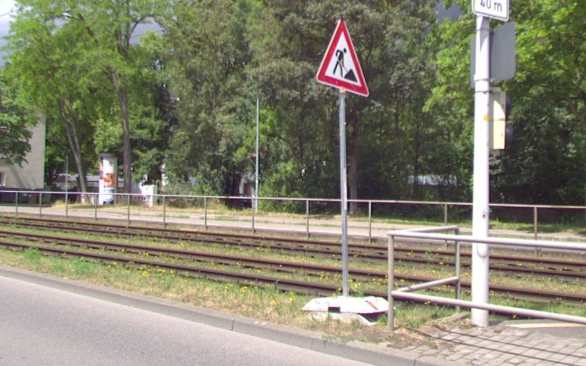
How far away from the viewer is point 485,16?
18.8ft

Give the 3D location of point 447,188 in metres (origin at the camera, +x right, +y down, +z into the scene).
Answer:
(7.84, 0.28, 31.37)

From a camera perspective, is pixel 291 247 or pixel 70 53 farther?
pixel 70 53

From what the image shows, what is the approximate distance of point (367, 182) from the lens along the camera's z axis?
2949 cm

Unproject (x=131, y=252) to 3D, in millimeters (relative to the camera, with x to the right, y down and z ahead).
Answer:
(-3470, 1460, 13791)

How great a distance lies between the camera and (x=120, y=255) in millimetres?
13106

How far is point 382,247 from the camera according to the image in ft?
45.0

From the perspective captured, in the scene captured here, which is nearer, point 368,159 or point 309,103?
point 309,103

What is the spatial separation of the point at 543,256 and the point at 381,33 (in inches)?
510

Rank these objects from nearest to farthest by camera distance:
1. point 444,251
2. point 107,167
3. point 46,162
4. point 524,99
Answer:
point 444,251 < point 524,99 < point 107,167 < point 46,162

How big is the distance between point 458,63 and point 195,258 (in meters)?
10.4

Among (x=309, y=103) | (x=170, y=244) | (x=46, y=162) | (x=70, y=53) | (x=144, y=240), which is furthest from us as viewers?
(x=46, y=162)

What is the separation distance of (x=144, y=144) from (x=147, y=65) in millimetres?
5863

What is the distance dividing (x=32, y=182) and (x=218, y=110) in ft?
102

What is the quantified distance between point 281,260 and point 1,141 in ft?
153

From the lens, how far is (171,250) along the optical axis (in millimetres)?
14301

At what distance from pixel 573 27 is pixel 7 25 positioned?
2670 cm

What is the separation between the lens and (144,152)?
1894 inches

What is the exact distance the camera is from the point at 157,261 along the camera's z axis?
12128 millimetres

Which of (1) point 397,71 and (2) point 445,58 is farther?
(2) point 445,58

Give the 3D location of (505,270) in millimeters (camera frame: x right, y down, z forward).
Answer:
(3555, 1418, 10362)

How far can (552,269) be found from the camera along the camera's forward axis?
441 inches

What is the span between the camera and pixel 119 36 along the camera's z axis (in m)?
36.3
